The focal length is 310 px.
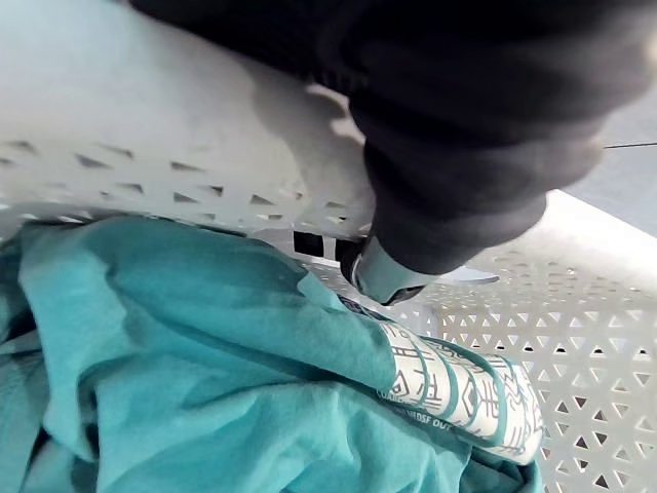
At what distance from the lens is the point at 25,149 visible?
0.111 meters

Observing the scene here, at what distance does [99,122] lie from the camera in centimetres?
10.7

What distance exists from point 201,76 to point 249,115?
0.063 feet

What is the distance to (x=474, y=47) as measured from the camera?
71 millimetres

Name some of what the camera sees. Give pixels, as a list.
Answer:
- teal cloth [185,359]

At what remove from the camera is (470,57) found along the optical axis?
0.246ft

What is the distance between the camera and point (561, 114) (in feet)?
0.275

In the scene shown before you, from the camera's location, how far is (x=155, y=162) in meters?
0.124

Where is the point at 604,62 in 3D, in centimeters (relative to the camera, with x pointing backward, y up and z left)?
(-7.3, 4.6, -6.4)

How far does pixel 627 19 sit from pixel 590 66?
0.160 feet

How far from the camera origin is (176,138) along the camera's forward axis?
0.116m

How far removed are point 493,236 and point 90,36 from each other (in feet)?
0.515

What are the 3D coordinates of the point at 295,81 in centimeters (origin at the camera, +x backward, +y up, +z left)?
(-6.0, 3.4, 0.8)

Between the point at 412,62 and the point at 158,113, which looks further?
the point at 158,113

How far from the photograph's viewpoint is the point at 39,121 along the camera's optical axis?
102 mm

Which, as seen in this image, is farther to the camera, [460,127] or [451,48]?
[460,127]

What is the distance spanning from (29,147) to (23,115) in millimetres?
17

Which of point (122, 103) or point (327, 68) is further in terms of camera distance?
point (122, 103)
